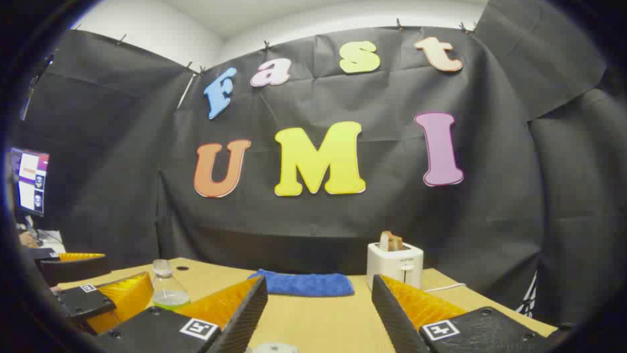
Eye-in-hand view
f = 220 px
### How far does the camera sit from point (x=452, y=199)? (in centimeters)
63.2 centimeters

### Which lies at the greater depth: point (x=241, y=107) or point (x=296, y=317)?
point (x=241, y=107)

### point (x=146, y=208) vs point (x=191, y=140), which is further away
point (x=191, y=140)

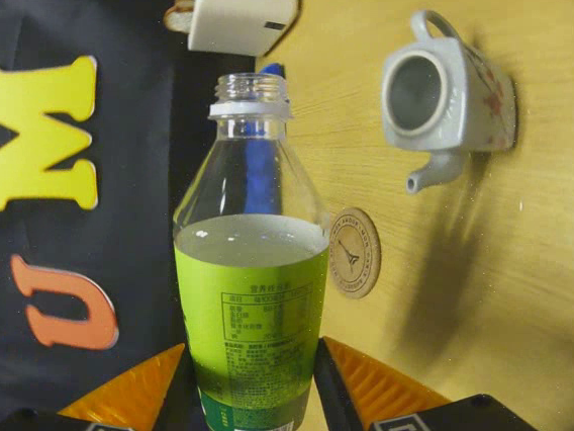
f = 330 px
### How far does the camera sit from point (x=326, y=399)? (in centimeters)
10.3 centimeters

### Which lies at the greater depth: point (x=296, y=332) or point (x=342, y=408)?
point (x=296, y=332)

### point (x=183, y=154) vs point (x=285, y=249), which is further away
point (x=183, y=154)

